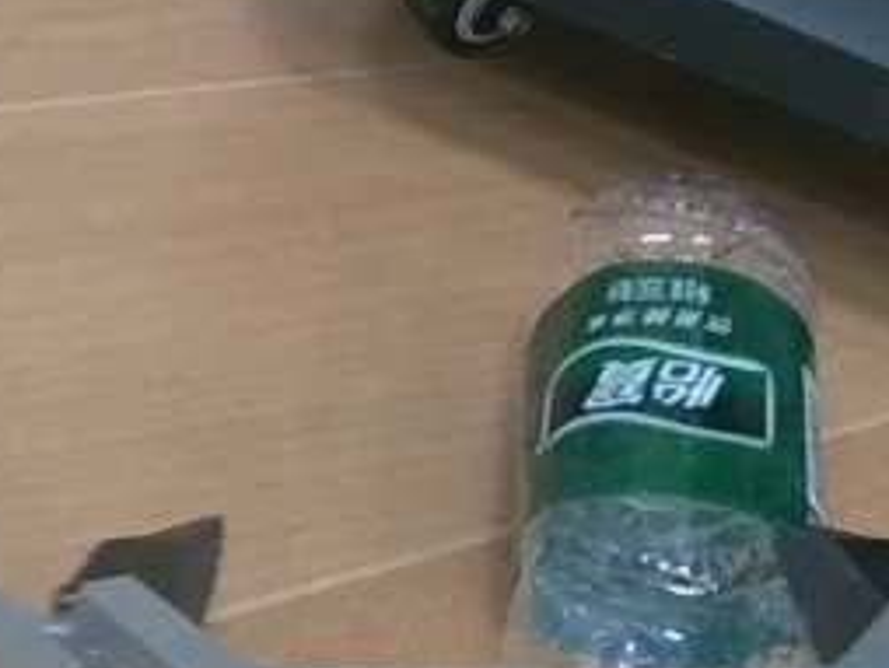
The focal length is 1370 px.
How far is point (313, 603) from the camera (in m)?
0.263
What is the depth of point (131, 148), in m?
0.331
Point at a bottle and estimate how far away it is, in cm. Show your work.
Pixel: (673, 459)
Endpoints: (525, 417), (815, 430)
Apparent size = sqrt((815 - 525)^2 + (430 - 417)^2) = 290 px
True size: about 5.3 cm
Distance = focal length * true size / apparent size = 1370 * 5.3 / 290 = 25.0 cm
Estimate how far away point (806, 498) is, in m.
0.242
